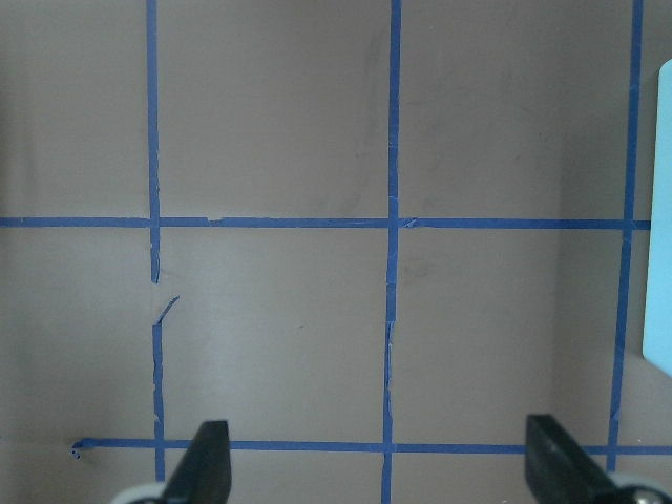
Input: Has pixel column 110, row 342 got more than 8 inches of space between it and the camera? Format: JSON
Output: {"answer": true}
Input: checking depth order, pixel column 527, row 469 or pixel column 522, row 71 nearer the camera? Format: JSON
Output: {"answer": "pixel column 527, row 469"}
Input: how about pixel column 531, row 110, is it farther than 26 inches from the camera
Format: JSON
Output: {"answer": false}
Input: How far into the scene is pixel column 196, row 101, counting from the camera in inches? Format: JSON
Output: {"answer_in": 19.5}
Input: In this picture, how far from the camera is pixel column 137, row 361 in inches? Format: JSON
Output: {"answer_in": 20.6}
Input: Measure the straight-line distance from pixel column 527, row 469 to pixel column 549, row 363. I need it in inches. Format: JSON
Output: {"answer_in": 16.0}
